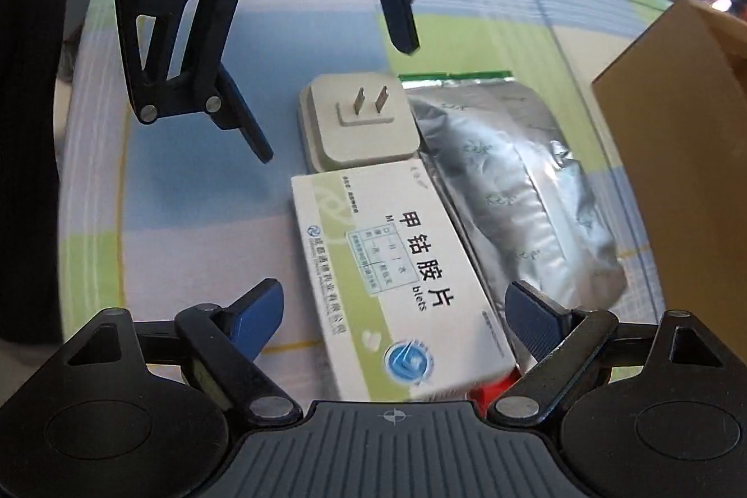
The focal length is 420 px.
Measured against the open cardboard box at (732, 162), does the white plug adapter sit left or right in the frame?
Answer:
left
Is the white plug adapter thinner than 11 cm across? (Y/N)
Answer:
Y
